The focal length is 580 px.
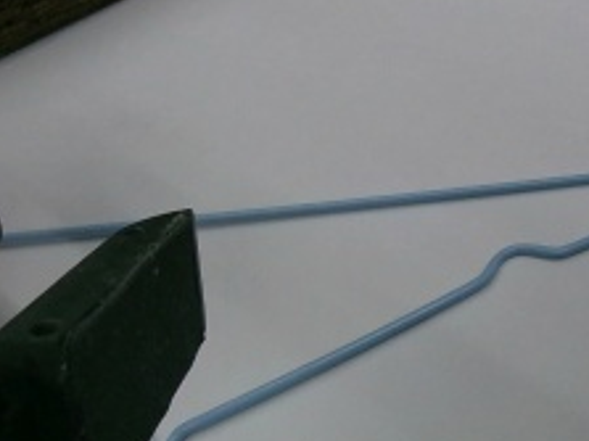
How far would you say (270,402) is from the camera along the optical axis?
0.680 ft

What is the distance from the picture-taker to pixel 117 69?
1.211 ft

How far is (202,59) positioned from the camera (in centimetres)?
36.2

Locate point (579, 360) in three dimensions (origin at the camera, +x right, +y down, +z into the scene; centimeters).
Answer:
(10.1, 5.0, 19.1)

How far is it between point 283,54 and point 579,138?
7.10 inches

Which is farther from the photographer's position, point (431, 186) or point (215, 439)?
point (431, 186)

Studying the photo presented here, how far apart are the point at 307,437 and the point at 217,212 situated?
116 millimetres

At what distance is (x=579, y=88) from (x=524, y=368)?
6.58 inches

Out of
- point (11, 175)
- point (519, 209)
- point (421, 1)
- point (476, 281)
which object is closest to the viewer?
point (476, 281)

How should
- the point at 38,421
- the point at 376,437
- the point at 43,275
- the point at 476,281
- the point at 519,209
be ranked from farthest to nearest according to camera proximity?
the point at 43,275, the point at 519,209, the point at 476,281, the point at 376,437, the point at 38,421

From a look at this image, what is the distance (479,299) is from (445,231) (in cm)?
3.7

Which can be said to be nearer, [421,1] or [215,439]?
[215,439]

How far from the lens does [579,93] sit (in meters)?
0.281

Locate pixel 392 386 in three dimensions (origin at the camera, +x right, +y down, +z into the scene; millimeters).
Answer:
(35, 59, 201)

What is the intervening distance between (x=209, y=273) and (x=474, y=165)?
0.423 ft

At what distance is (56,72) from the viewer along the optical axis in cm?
37.9

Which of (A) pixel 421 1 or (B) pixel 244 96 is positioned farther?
(A) pixel 421 1

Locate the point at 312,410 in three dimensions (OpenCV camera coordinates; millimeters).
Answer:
(7, 66, 202)

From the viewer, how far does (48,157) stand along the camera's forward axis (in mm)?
323

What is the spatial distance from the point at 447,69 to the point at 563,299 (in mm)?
157

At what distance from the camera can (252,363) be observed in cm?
21.9

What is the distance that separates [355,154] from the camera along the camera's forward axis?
0.281 metres

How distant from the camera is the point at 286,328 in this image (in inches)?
8.88
